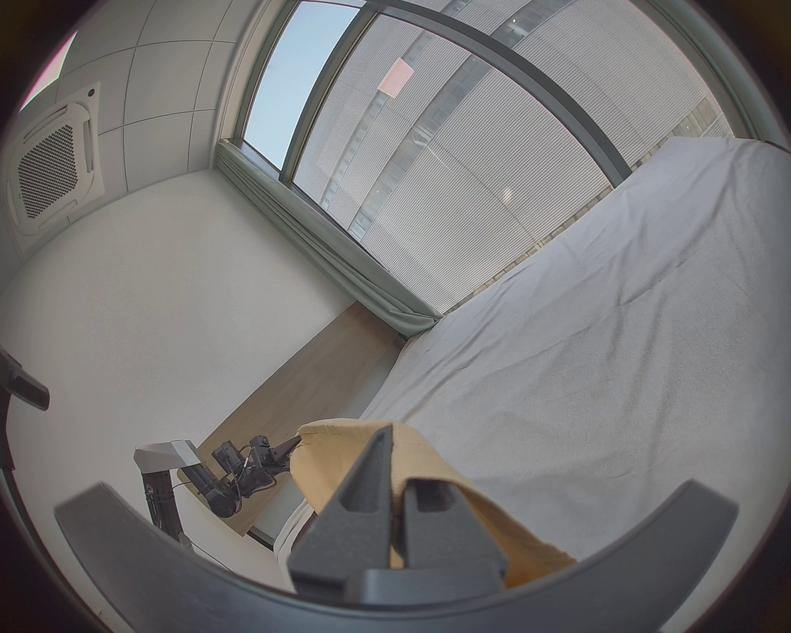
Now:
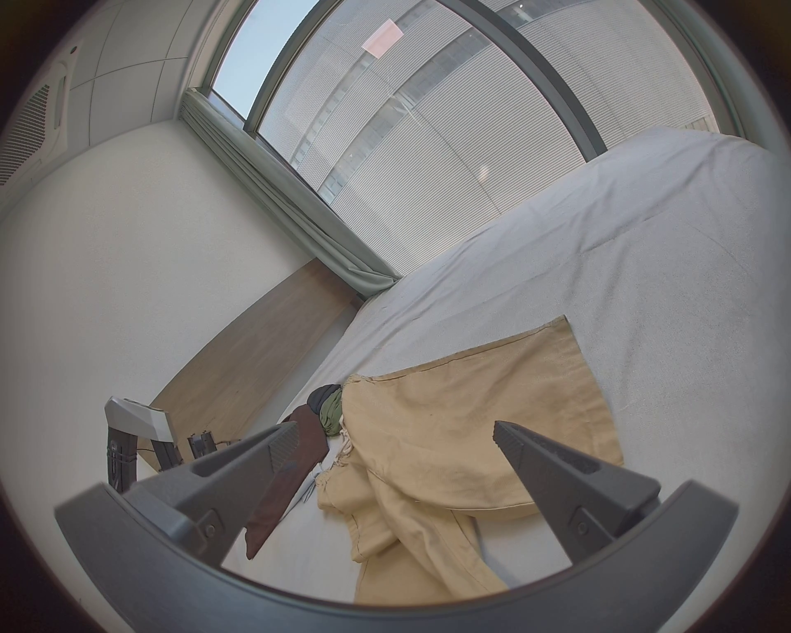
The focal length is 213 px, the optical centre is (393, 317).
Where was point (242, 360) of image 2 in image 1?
[292, 404]
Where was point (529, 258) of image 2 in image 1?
[571, 307]
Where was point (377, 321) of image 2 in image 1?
[422, 366]
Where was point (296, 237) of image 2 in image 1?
[337, 282]
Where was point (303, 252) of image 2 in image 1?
[344, 296]
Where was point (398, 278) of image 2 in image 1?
[438, 318]
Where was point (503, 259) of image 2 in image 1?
[545, 306]
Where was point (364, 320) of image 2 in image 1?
[408, 363]
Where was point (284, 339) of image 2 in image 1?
[330, 382]
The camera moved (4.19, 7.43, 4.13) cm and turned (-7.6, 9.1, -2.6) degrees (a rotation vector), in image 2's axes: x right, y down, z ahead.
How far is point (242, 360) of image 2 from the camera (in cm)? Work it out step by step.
In image 1: (292, 404)
Lens distortion: too large to triangulate
Estimated depth ≈ 86.9 cm
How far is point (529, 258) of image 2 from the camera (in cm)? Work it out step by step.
In image 1: (571, 307)
Lens distortion: too large to triangulate
Estimated depth ≈ 44.4 cm
